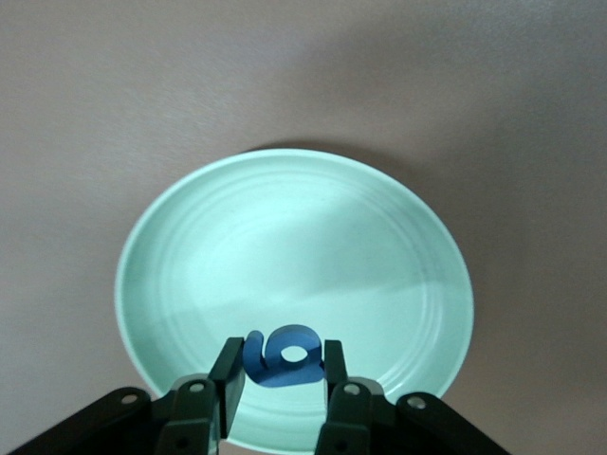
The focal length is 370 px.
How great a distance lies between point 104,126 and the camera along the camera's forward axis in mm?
200

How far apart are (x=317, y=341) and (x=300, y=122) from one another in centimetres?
11.2

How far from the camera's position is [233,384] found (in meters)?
0.141

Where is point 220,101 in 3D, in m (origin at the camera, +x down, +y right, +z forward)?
(-0.068, -0.045, 0.192)

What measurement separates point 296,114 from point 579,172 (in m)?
0.153

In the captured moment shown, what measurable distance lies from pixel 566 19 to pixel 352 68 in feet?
0.330

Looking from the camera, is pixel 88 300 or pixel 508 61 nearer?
pixel 508 61

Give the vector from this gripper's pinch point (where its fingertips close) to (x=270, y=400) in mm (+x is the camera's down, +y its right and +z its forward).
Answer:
(54, -14, 88)

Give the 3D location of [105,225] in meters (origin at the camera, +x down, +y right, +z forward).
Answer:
(-0.004, -0.121, 0.221)

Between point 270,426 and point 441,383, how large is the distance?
11.8 cm

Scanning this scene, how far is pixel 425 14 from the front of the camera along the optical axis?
6.81 inches

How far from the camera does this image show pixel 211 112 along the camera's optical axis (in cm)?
19.4

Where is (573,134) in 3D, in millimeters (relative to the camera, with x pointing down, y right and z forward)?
(-50, 137, 187)

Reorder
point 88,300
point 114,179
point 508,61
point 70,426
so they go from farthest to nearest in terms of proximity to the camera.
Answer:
point 88,300, point 114,179, point 508,61, point 70,426

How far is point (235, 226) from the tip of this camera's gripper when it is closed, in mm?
87

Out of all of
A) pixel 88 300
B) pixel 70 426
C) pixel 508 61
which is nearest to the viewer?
pixel 70 426

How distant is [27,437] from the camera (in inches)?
11.39

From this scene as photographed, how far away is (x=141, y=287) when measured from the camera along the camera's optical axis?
216mm

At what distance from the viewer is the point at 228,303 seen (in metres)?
0.231

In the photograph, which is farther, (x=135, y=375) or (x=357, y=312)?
(x=135, y=375)

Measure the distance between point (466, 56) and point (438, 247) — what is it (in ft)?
0.313

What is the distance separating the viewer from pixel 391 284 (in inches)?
8.59

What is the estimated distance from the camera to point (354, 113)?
0.624ft

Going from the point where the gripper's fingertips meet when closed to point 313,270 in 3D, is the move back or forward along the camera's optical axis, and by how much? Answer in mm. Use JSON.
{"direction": "forward", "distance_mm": 54}

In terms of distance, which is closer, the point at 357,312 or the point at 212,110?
the point at 212,110

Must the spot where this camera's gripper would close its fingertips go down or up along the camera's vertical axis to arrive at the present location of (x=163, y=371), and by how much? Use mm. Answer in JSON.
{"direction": "down", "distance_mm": 27}

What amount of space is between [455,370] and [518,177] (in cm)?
11.2
